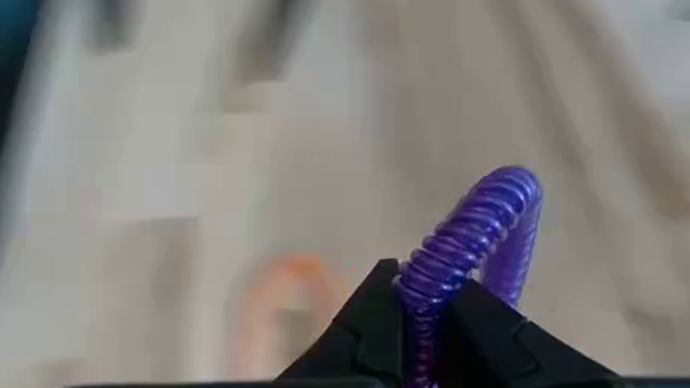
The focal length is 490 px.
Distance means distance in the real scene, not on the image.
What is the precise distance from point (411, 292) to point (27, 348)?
21.6cm

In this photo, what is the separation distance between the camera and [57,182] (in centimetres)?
27.2

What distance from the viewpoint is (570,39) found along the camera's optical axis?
14.47 inches

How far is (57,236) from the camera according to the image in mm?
256

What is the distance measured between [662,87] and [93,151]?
389 mm

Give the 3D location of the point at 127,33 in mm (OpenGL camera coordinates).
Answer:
(-145, 107, -334)

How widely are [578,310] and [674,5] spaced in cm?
31.8

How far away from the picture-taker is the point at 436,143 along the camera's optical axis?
305 millimetres

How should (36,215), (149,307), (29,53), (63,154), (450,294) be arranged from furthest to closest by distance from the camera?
1. (29,53)
2. (63,154)
3. (36,215)
4. (149,307)
5. (450,294)

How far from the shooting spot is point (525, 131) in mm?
316

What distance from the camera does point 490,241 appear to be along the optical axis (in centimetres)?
8.9

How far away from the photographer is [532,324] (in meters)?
0.073

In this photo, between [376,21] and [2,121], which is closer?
[2,121]

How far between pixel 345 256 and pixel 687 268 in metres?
0.201

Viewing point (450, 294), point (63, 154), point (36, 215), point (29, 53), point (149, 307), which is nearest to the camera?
point (450, 294)

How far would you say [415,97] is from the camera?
324mm

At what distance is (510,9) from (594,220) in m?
0.192

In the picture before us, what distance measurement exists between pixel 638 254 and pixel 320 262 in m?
0.184

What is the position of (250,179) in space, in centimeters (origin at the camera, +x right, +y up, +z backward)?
(-5.3, 0.8, -28.1)

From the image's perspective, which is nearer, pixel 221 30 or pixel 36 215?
pixel 36 215

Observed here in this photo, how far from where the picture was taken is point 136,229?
0.261 m

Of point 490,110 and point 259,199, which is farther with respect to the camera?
point 490,110

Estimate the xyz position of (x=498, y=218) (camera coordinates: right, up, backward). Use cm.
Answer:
(2.9, -0.5, -9.0)
